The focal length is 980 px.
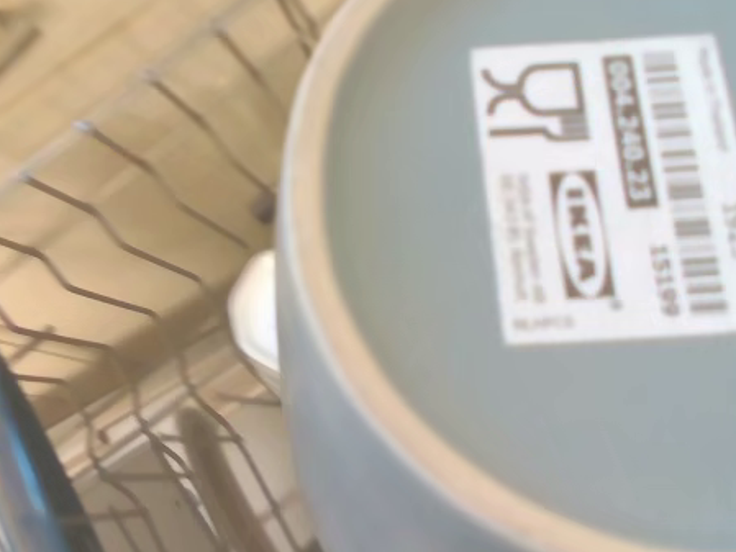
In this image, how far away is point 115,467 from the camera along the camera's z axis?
764mm

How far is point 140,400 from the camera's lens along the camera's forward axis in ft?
2.593

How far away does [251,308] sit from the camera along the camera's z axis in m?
0.444

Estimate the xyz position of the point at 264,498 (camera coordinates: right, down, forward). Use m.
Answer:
(-0.081, 0.176, 0.773)

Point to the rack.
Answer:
(87, 194)

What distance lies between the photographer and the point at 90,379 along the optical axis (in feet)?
2.471

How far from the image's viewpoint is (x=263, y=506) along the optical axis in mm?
769

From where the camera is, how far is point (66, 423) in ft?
2.532

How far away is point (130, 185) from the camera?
1.859ft

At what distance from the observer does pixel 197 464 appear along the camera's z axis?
0.776 m
